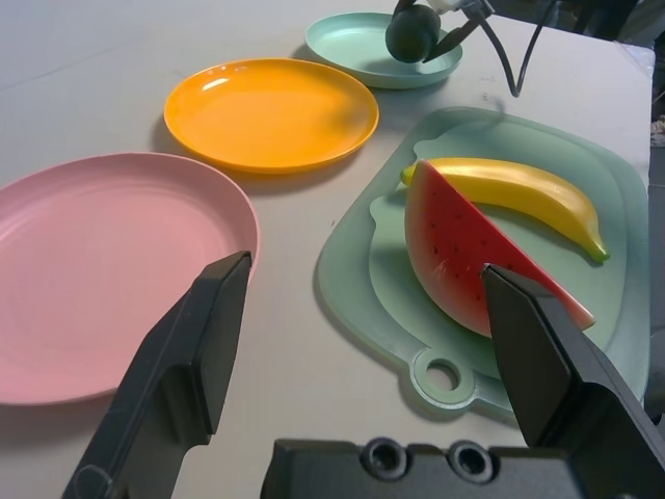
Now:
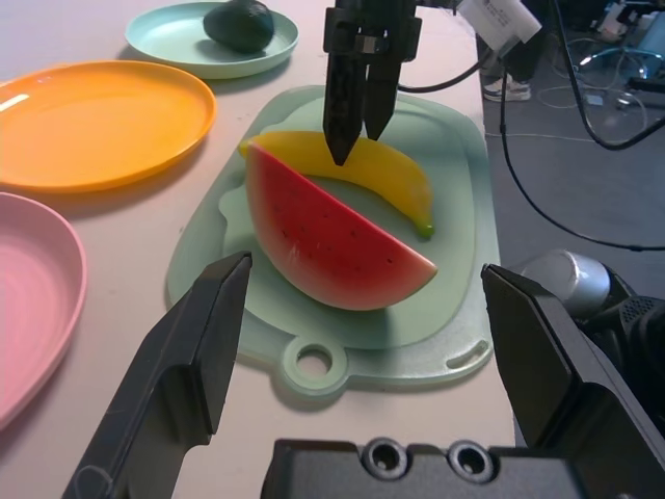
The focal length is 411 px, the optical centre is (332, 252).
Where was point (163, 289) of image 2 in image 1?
[313, 274]
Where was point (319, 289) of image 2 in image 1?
[460, 310]
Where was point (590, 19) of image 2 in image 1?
out of view
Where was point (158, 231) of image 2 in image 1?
[313, 221]
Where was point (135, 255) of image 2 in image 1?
[292, 238]
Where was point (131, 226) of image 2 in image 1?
[291, 211]
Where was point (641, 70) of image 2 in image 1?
out of view
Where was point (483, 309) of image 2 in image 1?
[623, 370]
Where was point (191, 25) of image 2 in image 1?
[362, 33]
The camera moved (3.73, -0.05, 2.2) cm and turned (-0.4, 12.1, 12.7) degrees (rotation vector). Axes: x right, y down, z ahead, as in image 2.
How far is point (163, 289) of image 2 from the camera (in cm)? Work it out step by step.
Match in image 1: (313, 274)
Lens distortion: small
With the camera's turn undone = (313, 274) rotated by (0.4, -12.1, -12.7) degrees = (230, 285)
Disparity in x = 230 − 163 = 67 px
Pixels from centre = 230 − 332 = -102 px
Depth = (focal length × move right − pixels from centre × move ahead) / disparity = (411 × 3.73 − (-102) × 2.2) / 67 = (1533.03 − (-224.4)) / 67 = 1757.43 / 67 = 26.2 cm
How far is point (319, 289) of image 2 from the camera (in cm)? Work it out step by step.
Match in image 1: (460, 310)
Lens distortion: small
With the camera's turn undone = (460, 310) rotated by (0.4, -12.1, -12.7) degrees = (379, 286)
Disparity in x = 379 − 319 = 60 px
Pixels from centre = 379 − 332 = 47 px
Depth = (focal length × move right − pixels from centre × move ahead) / disparity = (411 × 3.73 − 47 × 2.2) / 60 = (1533.03 − 103.4) / 60 = 1429.63 / 60 = 23.8 cm
